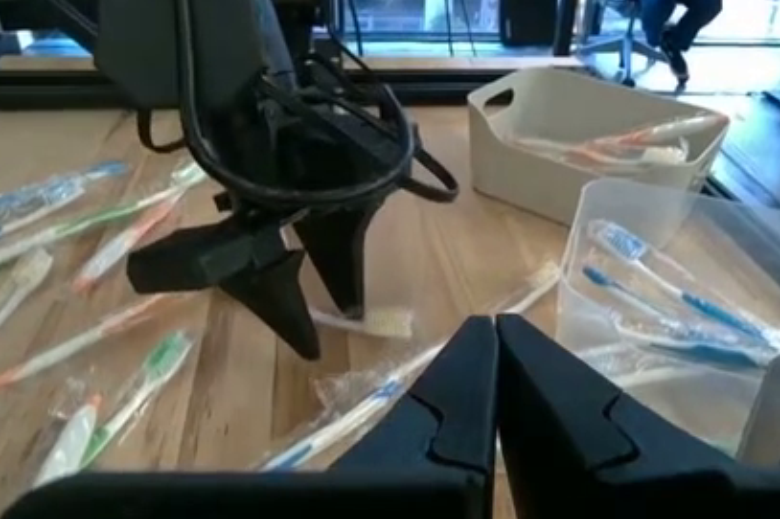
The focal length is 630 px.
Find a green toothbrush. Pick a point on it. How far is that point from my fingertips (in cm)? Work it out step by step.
Where the fingertips would meet: pixel (504, 336), depth ~ 10.9 cm
Green toothbrush: pixel (169, 353), depth ~ 35.7 cm
Ahead = object depth - fingertip depth = 35.7 - 10.9 = 24.8 cm
Right of the fingertips ~ -16.8 cm
Down from the fingertips ~ 5.2 cm
Straight-line distance = sqrt(ahead**2 + right**2 + down**2) = sqrt(24.8**2 + (-16.8)**2 + 5.2**2) = 30.4 cm
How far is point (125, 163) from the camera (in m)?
0.555
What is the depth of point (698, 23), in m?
3.062
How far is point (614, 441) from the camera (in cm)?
6.3
